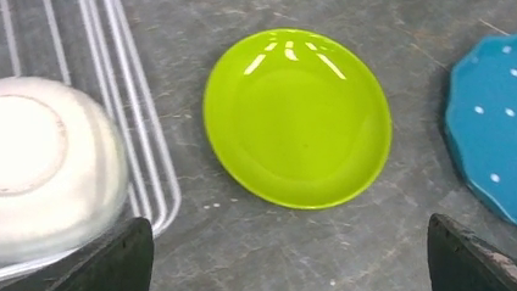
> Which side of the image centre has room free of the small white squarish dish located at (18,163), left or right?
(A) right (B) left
A
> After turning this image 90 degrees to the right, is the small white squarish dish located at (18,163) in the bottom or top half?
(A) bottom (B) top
B
